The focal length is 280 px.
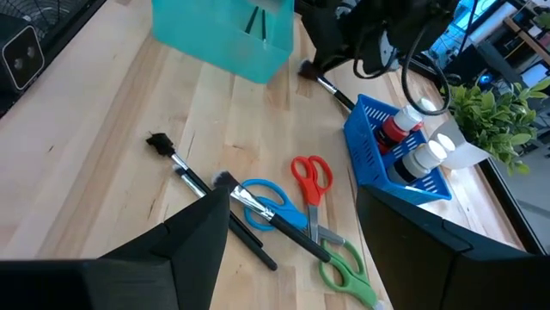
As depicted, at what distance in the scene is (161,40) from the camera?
36.6 centimetres

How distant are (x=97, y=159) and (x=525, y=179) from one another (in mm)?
3786

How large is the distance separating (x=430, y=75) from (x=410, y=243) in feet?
2.607

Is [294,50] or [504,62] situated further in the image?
[504,62]

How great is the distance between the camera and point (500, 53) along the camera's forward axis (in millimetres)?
3203

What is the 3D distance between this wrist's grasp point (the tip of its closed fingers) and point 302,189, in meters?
0.220

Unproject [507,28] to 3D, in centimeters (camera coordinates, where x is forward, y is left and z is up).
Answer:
(318.9, -266.4, 142.4)

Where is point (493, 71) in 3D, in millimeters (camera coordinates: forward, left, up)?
(3001, -2362, 880)

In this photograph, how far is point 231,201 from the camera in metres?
0.282

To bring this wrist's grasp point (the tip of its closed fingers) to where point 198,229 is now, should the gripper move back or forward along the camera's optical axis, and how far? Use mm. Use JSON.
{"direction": "back", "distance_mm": 36}

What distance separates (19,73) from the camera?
23.2 cm

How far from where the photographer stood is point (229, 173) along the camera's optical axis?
28.5cm

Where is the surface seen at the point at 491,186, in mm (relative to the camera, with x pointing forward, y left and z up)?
(553, -430, -64)

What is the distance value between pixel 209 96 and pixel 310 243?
21.3 centimetres

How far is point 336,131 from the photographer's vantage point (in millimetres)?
428

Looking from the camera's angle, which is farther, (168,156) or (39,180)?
(168,156)

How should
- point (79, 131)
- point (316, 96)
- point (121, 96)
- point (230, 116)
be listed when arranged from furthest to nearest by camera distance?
point (316, 96), point (230, 116), point (121, 96), point (79, 131)

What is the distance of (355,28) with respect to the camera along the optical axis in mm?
405

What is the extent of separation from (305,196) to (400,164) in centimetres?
12.6

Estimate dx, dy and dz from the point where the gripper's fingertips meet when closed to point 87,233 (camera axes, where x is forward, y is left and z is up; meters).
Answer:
(0.103, 0.152, -0.042)

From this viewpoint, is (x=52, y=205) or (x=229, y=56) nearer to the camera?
(x=52, y=205)

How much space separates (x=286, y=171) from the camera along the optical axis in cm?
33.7

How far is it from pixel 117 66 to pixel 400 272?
0.342 m

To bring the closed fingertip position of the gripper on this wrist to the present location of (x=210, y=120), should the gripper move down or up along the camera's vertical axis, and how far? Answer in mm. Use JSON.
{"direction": "up", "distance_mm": 58}

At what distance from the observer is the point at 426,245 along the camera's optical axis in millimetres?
72

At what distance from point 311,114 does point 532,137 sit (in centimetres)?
36.7

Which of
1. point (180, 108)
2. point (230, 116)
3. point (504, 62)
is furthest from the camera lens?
point (504, 62)
